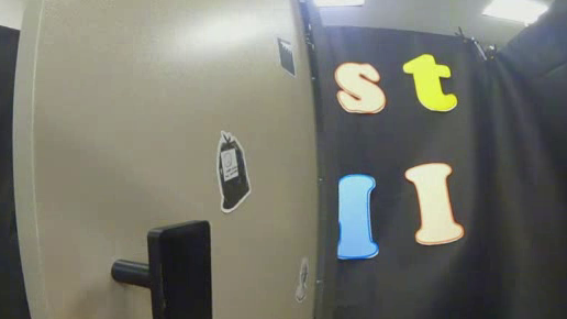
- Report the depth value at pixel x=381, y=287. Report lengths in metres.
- 0.414 m
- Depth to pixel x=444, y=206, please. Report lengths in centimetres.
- 42.7 cm
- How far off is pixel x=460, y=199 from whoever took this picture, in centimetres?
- 42.6 cm
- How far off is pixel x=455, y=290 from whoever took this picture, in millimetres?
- 398 mm
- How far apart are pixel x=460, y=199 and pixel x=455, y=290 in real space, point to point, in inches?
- 5.2 in
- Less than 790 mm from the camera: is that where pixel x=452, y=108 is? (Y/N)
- Y
